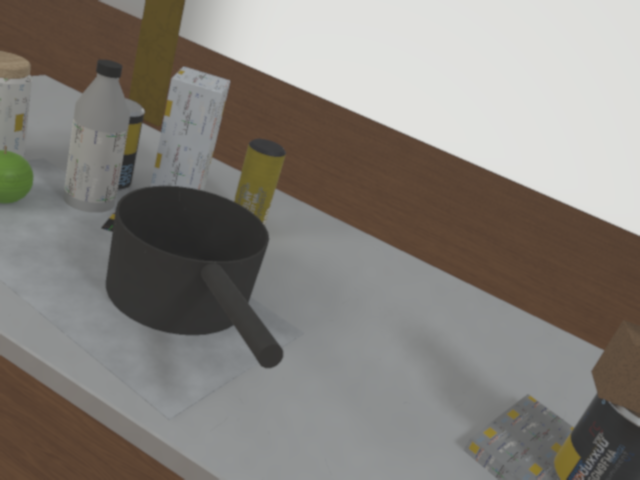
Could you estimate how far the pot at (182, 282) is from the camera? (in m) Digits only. 0.637
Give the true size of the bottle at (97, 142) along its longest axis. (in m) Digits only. 0.197
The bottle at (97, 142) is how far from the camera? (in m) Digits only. 0.790
